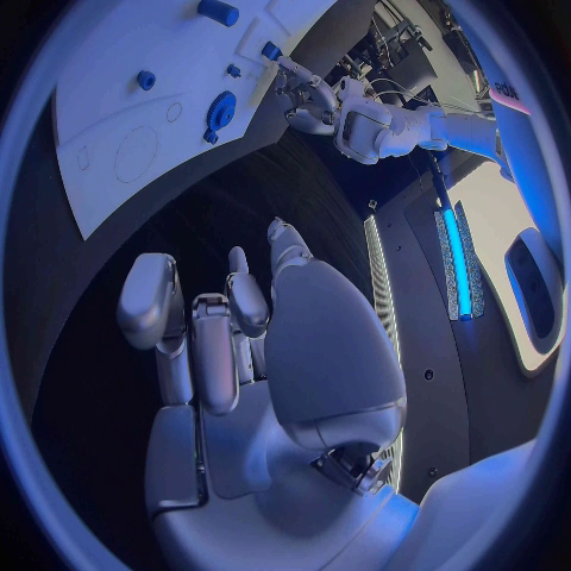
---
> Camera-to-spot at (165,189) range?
23.7 cm
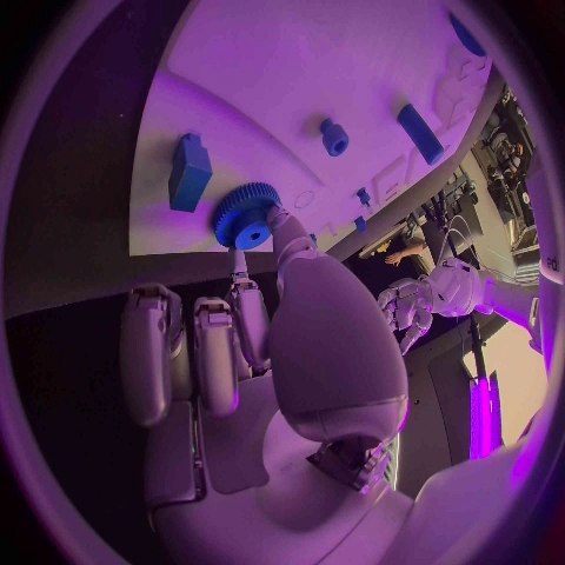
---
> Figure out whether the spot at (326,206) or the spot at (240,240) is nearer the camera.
the spot at (240,240)
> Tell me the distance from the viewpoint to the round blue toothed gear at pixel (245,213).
11.1 cm
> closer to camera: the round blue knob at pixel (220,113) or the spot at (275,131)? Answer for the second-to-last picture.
the round blue knob at pixel (220,113)
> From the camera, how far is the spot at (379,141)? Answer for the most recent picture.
10.1 cm
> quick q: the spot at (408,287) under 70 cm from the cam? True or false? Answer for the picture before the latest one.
false
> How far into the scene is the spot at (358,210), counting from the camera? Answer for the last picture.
24.3 cm
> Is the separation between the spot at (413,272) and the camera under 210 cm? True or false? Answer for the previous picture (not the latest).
true
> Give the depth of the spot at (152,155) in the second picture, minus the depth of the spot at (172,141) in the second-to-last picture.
-10.5 cm
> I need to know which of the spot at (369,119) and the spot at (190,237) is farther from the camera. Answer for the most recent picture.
the spot at (190,237)
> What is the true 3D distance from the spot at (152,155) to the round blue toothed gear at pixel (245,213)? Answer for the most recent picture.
6.9 cm
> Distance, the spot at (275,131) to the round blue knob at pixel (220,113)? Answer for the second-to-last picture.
49.4 cm
